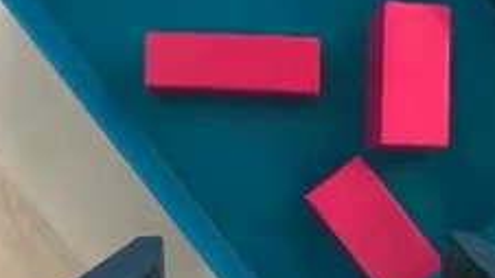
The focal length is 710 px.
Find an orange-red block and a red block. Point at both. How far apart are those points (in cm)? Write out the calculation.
Orange-red block: pixel (193, 62), depth ≈ 30.6 cm
Red block: pixel (353, 204), depth ≈ 30.7 cm
Offset in the image plane ≈ 9.2 cm
Depth offset = 30.7 - 30.6 = 0.1 cm
Straight-line distance = sqrt(offset in the image plane^2 + depth offset^2) = sqrt(9.2^2 + 0.1^2) = 9.2 cm
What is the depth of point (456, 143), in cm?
32.8
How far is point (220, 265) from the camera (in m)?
0.26
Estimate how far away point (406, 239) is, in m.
0.31
